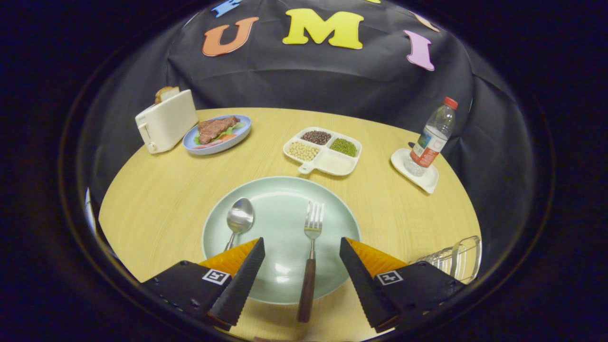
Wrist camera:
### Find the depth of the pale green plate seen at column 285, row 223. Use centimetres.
Roughly 20.6 cm.

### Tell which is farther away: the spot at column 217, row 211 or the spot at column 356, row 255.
The spot at column 217, row 211.

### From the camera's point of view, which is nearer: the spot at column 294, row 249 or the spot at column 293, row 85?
The spot at column 294, row 249.

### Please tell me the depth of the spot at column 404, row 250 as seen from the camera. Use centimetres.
Roughly 17.6 cm.

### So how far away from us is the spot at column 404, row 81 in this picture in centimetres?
Roughly 48.2 cm.

